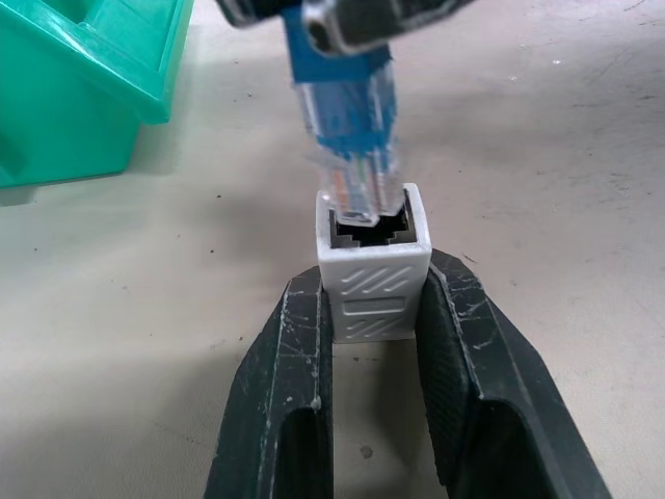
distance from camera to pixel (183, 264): 11.4 cm
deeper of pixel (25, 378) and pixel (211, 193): Pixel (211, 193)
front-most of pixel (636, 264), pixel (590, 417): Pixel (590, 417)
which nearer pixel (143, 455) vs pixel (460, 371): Pixel (460, 371)
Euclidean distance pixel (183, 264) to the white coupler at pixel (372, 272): 6.0 cm
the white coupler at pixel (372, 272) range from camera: 7.9 cm
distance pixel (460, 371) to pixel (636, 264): 7.1 cm
